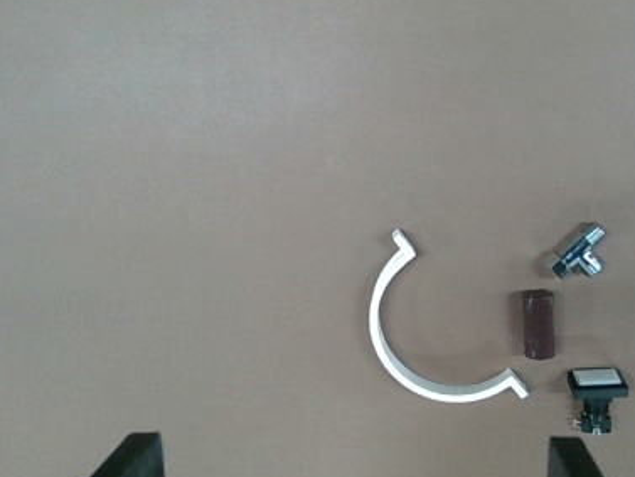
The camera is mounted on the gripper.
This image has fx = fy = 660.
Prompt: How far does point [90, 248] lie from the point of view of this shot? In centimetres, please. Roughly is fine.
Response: 67 cm

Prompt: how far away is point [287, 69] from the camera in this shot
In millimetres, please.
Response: 607 mm

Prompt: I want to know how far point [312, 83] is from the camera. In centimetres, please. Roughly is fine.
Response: 61 cm

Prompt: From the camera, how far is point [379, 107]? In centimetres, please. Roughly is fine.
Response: 60 cm

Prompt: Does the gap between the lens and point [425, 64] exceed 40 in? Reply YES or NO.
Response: NO

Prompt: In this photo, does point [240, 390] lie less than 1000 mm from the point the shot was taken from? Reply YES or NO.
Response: YES

